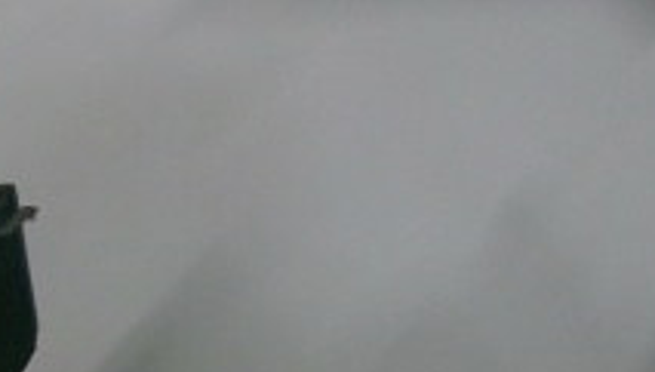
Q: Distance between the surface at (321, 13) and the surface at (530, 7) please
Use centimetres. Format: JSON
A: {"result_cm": 4.9}
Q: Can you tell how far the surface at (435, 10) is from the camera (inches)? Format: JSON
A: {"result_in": 6.2}
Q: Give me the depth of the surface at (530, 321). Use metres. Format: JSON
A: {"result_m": 0.123}
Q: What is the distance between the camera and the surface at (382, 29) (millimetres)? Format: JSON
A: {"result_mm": 154}
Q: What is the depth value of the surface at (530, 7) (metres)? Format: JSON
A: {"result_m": 0.158}
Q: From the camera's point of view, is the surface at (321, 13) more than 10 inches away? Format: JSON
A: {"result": false}
